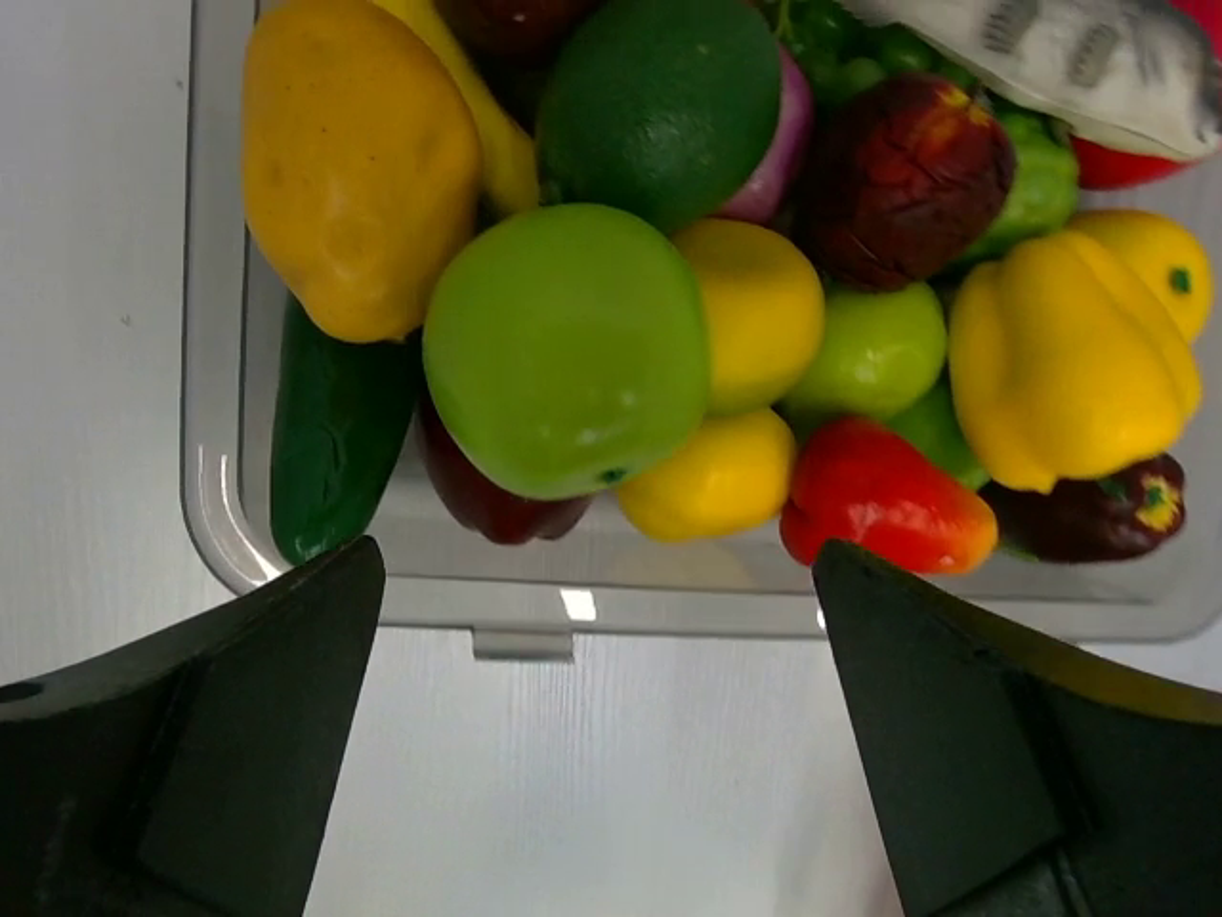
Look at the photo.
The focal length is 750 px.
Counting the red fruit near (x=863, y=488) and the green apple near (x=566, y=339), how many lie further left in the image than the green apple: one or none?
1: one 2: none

2

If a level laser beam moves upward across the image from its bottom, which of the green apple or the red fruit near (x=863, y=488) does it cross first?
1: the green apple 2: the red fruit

2

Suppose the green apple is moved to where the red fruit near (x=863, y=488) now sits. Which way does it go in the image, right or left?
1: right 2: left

1

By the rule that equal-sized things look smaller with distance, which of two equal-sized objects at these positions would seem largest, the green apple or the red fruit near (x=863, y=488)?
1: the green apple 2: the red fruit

1

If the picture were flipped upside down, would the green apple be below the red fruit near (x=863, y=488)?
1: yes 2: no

1

